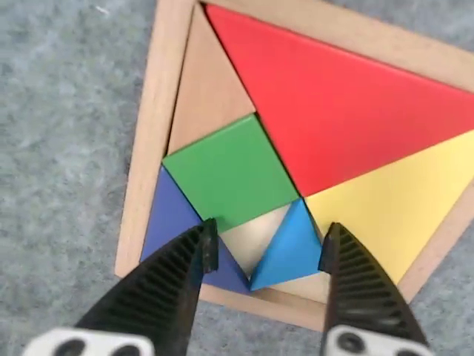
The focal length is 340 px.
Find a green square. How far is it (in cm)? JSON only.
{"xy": [229, 174], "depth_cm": 12.4}
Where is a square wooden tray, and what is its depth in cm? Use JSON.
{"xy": [148, 147], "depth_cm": 12.5}
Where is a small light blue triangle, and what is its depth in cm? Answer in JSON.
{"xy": [292, 248], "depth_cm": 13.8}
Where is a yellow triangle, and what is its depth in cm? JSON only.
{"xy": [385, 200], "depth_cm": 12.5}
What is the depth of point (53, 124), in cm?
12.5
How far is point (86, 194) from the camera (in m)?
0.139
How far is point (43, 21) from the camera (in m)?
0.109
